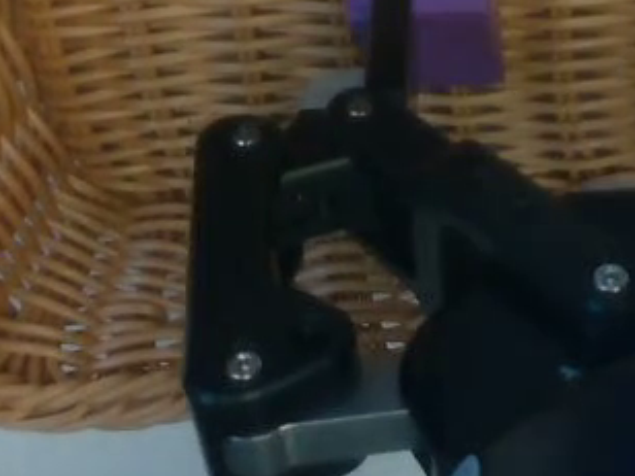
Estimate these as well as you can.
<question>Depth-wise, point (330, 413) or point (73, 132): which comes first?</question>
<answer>It's point (330, 413).</answer>
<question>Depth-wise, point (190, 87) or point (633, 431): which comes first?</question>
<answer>It's point (633, 431).</answer>
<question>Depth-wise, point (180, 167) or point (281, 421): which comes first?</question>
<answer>It's point (281, 421).</answer>
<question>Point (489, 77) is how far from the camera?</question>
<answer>10.8 inches from the camera.</answer>
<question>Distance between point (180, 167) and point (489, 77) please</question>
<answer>About 3.4 inches apart.</answer>
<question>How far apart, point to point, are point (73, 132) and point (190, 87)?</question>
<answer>Approximately 1.3 inches.</answer>
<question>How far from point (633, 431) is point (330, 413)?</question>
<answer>Looks like 1.7 inches.</answer>
